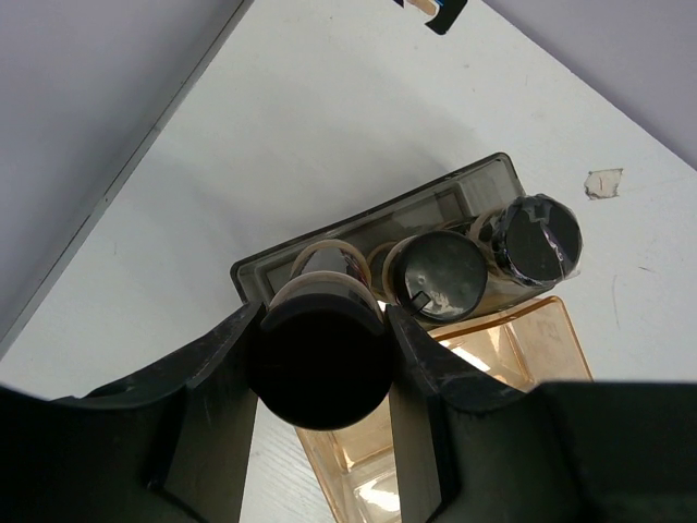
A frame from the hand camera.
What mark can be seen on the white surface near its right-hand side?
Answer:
There is a small, irregular greyish-beige patch on it.
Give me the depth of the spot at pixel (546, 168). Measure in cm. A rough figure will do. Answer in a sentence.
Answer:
The camera is 30 centimeters from the spot at pixel (546, 168).
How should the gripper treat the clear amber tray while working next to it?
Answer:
Avoid bumping or squeezing it
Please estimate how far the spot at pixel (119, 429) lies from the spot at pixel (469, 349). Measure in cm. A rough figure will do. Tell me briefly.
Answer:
Looks like 27 centimeters.
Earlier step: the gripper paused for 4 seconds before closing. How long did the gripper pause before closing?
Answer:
4 seconds
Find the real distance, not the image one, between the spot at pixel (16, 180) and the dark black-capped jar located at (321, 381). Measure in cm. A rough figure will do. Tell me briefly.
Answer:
Estimated: 22 centimeters.
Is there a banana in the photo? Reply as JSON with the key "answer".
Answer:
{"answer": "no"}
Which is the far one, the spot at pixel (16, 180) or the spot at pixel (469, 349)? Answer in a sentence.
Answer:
The spot at pixel (469, 349) is the more distant one.
